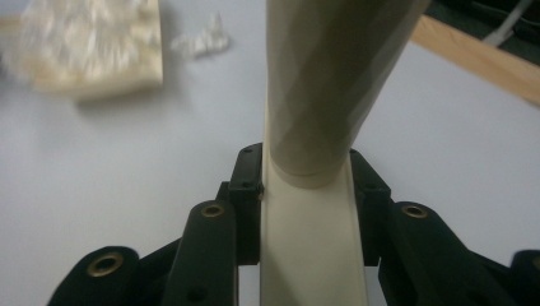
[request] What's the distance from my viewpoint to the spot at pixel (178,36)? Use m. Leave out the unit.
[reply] 0.306
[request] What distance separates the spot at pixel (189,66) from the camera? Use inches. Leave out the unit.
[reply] 11.0
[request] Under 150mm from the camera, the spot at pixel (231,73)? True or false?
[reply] false
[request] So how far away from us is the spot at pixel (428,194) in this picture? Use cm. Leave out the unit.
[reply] 20.5
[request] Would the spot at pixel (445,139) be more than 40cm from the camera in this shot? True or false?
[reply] false
